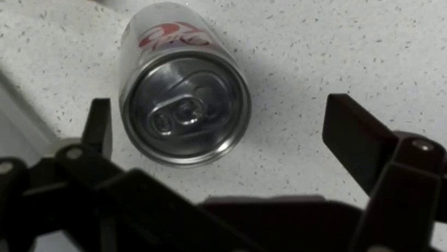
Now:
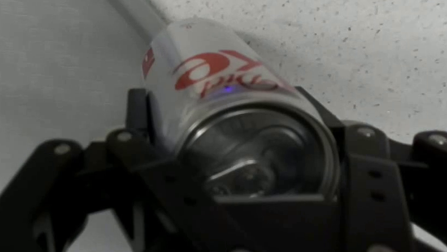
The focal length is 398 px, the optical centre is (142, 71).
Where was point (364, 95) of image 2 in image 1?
[218, 186]
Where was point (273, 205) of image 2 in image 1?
on the gripper
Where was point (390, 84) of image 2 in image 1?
[241, 178]
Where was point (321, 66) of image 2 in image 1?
hidden
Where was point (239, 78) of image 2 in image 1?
moved
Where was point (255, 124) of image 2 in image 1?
moved
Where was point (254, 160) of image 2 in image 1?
moved
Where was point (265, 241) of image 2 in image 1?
on the gripper
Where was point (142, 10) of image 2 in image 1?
[8, 101]
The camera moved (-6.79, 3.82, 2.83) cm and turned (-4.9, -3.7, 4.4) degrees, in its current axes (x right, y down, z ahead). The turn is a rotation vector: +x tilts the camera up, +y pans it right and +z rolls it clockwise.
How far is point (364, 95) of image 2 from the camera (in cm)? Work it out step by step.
In image 1: (218, 186)
Lens distortion: small
Corrected for the turn = (218, 186) rotated by (4.9, 3.7, -4.4) degrees = (250, 144)
Parallax in x = 250 - 364 = -114 px
Pixels from centre = 250 - 142 = 108 px
Depth = (focal length · move right - pixels from centre · move ahead) / parallax = (398 · (-6.79) - 108 · 2.83) / (-114) = (-2702.42 - 305.64) / (-114) = -3008.06 / (-114) = 26.4 cm
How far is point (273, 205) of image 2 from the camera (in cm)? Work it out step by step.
In image 1: it moves with the camera, so can't triangulate
Depth ≈ 9.7 cm
